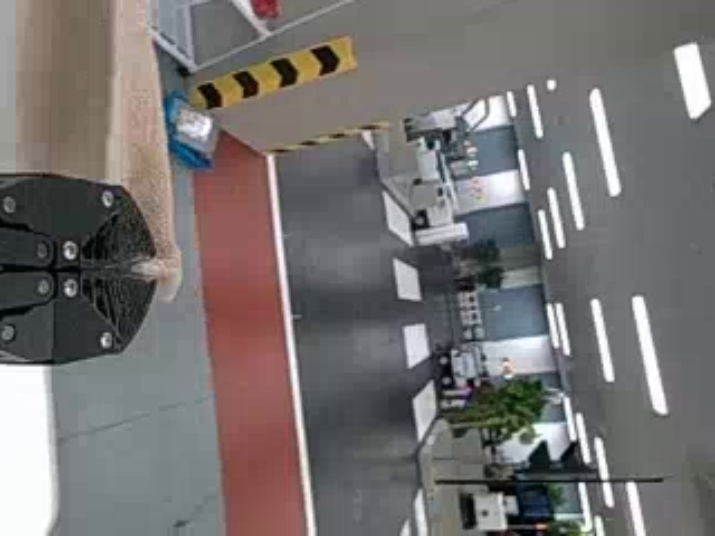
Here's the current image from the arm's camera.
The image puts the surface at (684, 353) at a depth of 4.51 meters.
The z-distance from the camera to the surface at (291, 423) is 2.77 meters.
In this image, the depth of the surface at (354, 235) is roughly 4.94 meters.
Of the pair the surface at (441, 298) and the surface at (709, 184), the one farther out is the surface at (441, 298).
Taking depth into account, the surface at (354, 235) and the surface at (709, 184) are 2.85 meters apart.
